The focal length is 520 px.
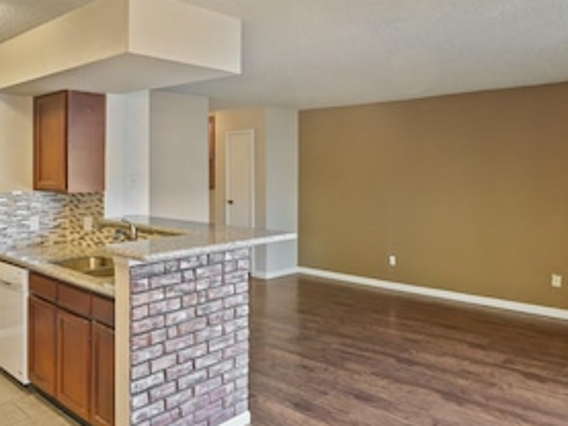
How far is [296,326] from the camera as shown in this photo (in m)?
5.16

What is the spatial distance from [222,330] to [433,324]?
299 centimetres

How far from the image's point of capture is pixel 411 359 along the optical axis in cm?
439

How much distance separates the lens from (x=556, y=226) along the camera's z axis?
219 inches

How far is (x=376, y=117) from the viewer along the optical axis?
21.8 feet

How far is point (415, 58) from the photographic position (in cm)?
412

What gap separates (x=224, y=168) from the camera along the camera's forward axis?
760cm

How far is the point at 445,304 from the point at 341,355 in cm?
213

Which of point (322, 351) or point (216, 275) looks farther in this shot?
point (322, 351)

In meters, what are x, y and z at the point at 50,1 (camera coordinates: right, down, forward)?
(-1.22, -1.11, 2.51)

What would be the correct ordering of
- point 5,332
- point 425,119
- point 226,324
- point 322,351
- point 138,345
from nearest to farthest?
point 138,345, point 226,324, point 5,332, point 322,351, point 425,119

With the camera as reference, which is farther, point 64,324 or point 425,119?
point 425,119

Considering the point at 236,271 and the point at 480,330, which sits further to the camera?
the point at 480,330

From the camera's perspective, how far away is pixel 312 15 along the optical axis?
2.94 metres

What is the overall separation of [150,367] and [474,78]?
13.3ft

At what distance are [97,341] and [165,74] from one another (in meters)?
1.57

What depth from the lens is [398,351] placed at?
458 cm

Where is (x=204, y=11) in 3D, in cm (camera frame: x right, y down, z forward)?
(-45, -111, 272)

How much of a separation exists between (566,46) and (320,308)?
3.39 metres

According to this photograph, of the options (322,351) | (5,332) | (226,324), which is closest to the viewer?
(226,324)

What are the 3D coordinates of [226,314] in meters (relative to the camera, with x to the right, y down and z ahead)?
(-0.35, 0.57, 3.01)

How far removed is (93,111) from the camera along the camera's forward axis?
366cm

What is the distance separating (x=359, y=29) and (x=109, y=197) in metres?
2.37
